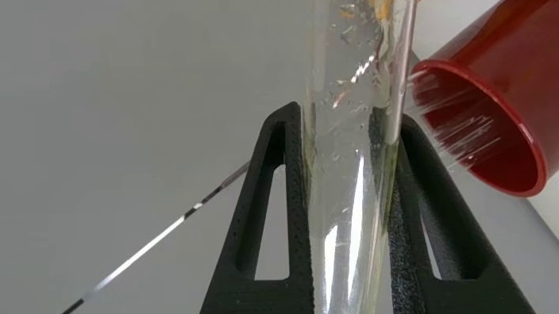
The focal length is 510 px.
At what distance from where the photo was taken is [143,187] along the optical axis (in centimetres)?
40.6

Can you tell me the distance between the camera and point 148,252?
406 millimetres

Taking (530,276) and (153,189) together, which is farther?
(530,276)

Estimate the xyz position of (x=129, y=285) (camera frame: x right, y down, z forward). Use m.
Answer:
(-0.116, 0.099, 0.402)

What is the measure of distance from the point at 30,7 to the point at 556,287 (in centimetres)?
50.1

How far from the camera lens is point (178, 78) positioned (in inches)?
16.25

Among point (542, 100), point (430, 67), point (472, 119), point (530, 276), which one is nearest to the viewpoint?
point (542, 100)

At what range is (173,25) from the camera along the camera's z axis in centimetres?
41.3

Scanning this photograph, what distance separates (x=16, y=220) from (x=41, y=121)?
0.076 m

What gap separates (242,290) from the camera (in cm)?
8.1

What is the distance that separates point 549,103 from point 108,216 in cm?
31.9

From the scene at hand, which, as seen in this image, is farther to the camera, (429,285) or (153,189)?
(153,189)

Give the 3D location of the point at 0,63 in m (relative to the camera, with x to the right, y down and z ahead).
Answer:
(-0.211, -0.071, 0.391)

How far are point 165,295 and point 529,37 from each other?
31.7 cm

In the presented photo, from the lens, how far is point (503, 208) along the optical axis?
449 mm

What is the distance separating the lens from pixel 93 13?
15.87 inches

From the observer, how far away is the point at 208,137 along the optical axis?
41.5 cm

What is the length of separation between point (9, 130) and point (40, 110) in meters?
0.026

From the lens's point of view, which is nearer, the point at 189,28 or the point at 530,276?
the point at 189,28

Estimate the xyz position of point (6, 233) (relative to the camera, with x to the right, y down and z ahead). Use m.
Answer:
(-0.203, 0.057, 0.389)

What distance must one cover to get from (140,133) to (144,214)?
0.063 meters

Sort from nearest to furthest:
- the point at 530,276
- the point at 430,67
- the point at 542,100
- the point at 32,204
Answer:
the point at 542,100 < the point at 430,67 < the point at 32,204 < the point at 530,276

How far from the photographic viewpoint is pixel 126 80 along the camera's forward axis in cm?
40.6
